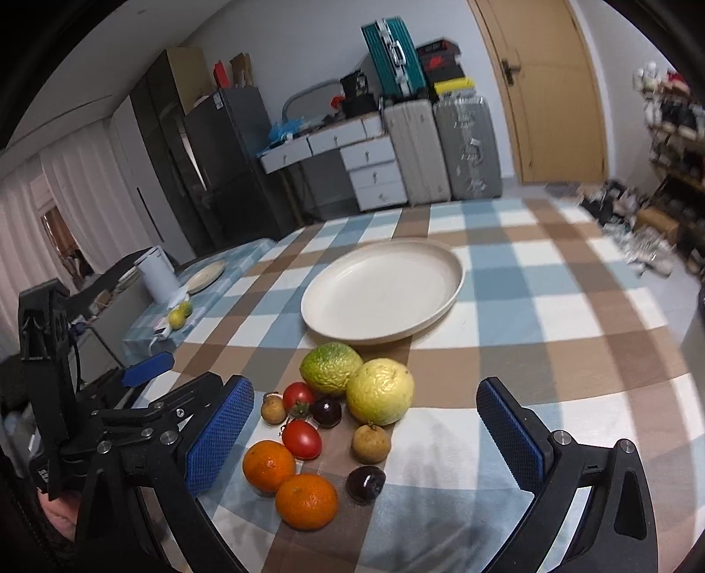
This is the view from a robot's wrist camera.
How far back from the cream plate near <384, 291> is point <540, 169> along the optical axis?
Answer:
134.2 cm
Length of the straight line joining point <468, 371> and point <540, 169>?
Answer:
231.7 cm
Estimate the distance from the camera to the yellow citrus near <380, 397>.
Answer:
17.5 cm
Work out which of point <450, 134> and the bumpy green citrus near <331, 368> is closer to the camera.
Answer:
the bumpy green citrus near <331, 368>
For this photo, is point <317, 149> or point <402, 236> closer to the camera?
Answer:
point <402, 236>
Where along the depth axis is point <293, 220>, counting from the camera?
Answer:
222.0 cm
